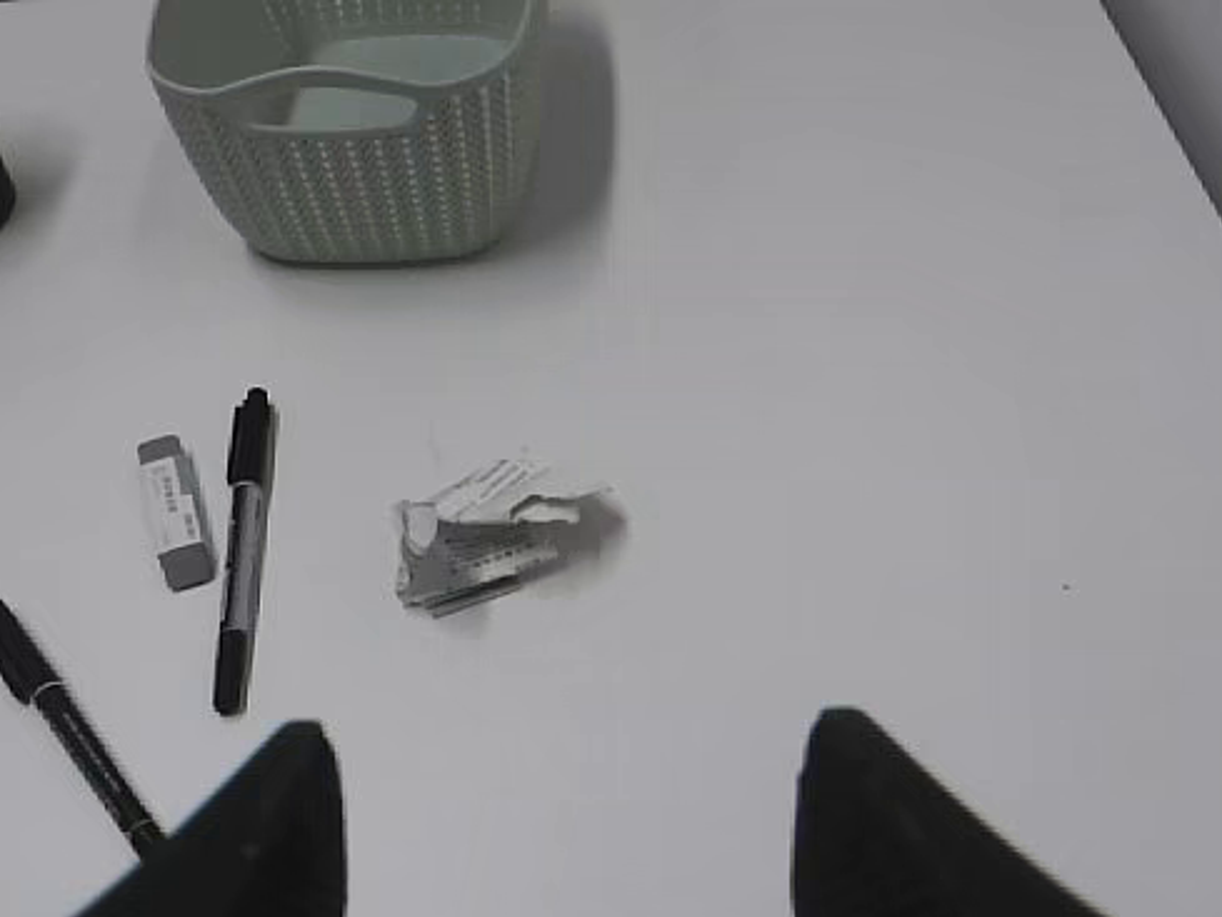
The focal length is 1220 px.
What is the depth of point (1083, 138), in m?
0.54
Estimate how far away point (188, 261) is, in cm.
52.8
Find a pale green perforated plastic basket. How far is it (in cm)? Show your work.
Position in the image: (361, 156)
Opposite edges: (176, 133), (536, 133)
Span in pixels = 536 - 176 = 360 px
True span ≈ 13.6 cm
Distance from the camera = focal length · true span / span in pixels = 1220 · 13.6 / 360 = 46.1 cm
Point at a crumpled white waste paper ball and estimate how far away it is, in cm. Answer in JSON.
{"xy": [488, 530], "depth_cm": 40.9}
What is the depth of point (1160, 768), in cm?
35.9
